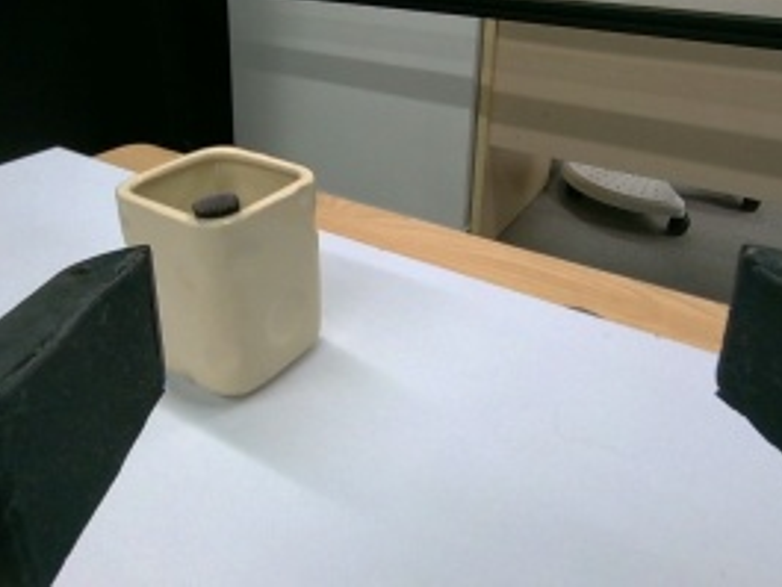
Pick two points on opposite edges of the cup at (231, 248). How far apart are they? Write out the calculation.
Physical size: about 12.8 cm
Opposite edges: (201, 153), (272, 375)
Size in pixels = sqrt((272 - 201)^2 + (375 - 153)^2) = 233 px
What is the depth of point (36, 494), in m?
0.065
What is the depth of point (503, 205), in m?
1.781
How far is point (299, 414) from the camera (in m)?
0.327
